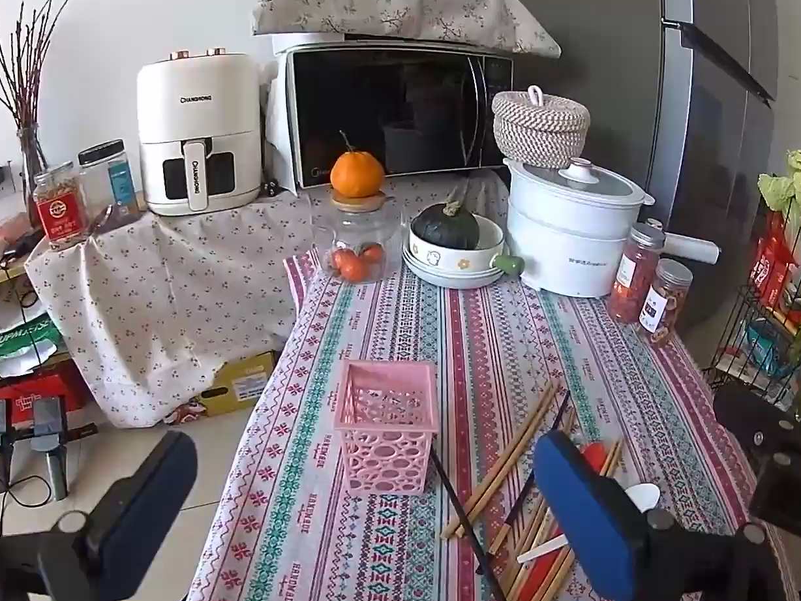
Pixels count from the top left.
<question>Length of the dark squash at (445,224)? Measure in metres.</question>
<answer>0.102 m</answer>
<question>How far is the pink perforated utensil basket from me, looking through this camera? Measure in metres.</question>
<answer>0.298 m</answer>
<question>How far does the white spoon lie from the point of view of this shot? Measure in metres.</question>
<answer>0.282 m</answer>
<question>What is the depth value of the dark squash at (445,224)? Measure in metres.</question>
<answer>0.568 m</answer>
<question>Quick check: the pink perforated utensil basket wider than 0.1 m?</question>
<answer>no</answer>
